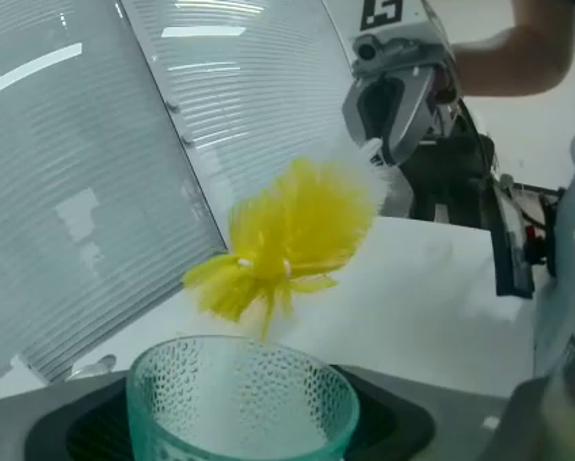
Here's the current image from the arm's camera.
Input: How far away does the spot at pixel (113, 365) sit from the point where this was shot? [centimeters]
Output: 23.1cm
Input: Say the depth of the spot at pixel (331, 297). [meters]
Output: 0.324m
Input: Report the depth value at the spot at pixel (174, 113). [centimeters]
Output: 44.9cm
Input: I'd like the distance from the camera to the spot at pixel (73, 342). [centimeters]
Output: 27.6cm
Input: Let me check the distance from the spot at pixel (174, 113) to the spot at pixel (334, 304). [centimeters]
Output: 56.6cm
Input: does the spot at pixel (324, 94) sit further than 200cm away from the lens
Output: no
